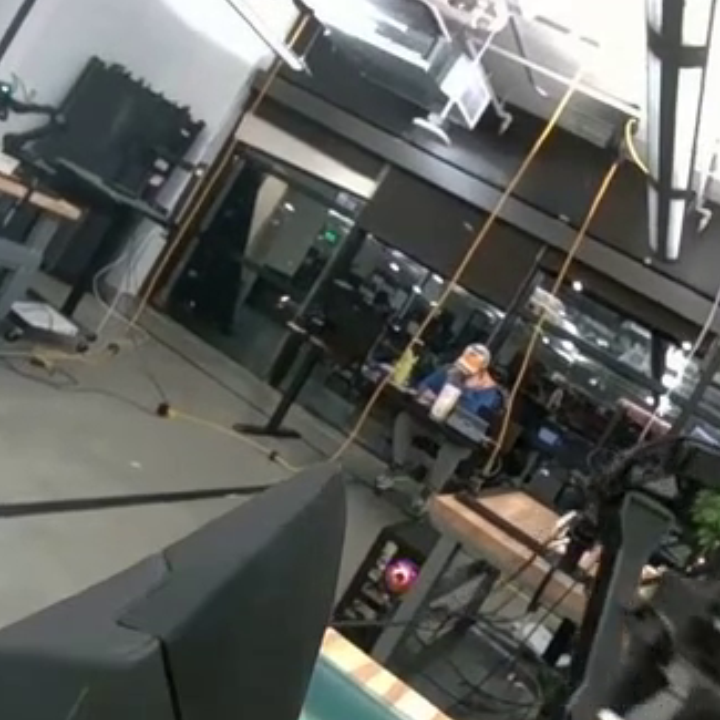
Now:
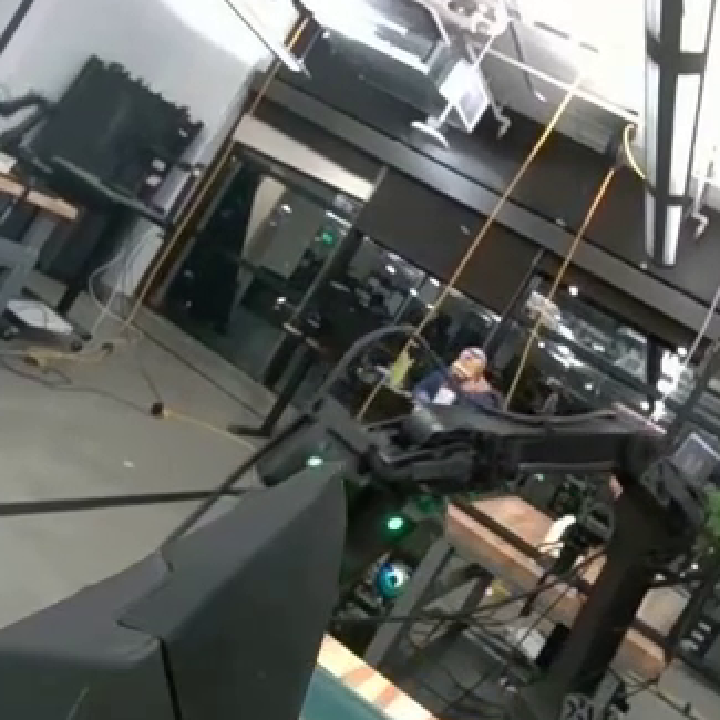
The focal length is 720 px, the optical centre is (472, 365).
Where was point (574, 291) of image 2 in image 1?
[578, 286]
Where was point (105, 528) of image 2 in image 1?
[112, 527]
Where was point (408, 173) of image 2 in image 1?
[410, 170]
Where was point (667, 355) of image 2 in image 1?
[672, 349]
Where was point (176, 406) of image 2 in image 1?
[181, 406]
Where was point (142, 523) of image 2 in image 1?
[149, 523]
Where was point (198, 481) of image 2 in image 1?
[204, 480]
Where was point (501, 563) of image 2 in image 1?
[508, 559]
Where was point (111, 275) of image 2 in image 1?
[116, 276]
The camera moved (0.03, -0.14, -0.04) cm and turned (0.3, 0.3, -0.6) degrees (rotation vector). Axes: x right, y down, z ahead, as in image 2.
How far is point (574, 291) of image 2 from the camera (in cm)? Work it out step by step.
In image 1: (578, 286)
Lens distortion: small
Corrected for the turn = (578, 286) rotated by (-0.3, -0.3, 0.6) degrees = (575, 291)
Parallax in x = 575 - 574 = 1 px, too small to triangulate
Depth: about 464.3 cm
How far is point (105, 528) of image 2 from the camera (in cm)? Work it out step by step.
In image 1: (112, 527)
Lens distortion: small
Corrected for the turn = (112, 527) rotated by (-0.3, -0.3, 0.6) degrees = (105, 528)
Parallax in x = 105 - 105 = 0 px, too small to triangulate
Depth: about 265.0 cm
